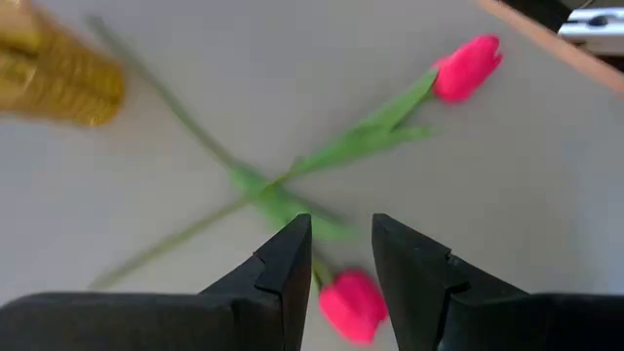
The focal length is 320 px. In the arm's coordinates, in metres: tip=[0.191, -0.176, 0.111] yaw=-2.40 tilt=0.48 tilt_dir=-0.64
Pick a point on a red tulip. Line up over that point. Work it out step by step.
Red tulip: pixel (466, 67)
Going straight down, the gripper lands at: (345, 225)
Offset right in the image ≈ 0.076 m
Offset up in the image ≈ 0.096 m
Image right, in the arm's axes = (cos(yaw), sin(yaw)) = (cos(-2.40), sin(-2.40)) = (-0.737, -0.675)
Image up, in the arm's axes = (-sin(yaw), cos(yaw)) = (0.675, -0.737)
Move = offset right × image right + offset up × image up = 0.076 × (-0.737, -0.675) + 0.096 × (0.675, -0.737) = (0.009, -0.122) m
Goal = tip + move = (0.191, -0.176) + (0.009, -0.122) = (0.200, -0.298) m
Distance to move = √(0.009² + (-0.122)²) = 0.122 m
Lined up before moving (within 0.02 m)? 0.122 ≥ 0.02, so no
